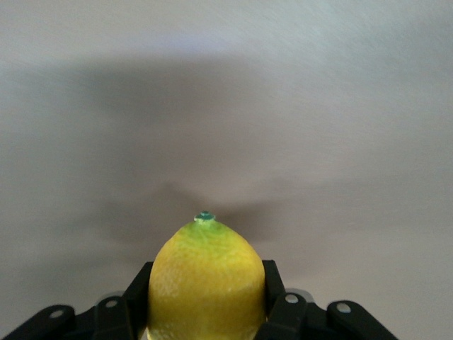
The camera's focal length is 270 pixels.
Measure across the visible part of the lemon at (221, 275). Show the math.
Real size: about 5.3 cm
Endpoints: (150, 275), (264, 275)
Size in pixels = 264 - 150 = 114 px
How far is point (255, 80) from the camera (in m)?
0.17
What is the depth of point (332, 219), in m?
0.21
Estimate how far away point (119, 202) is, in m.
0.20
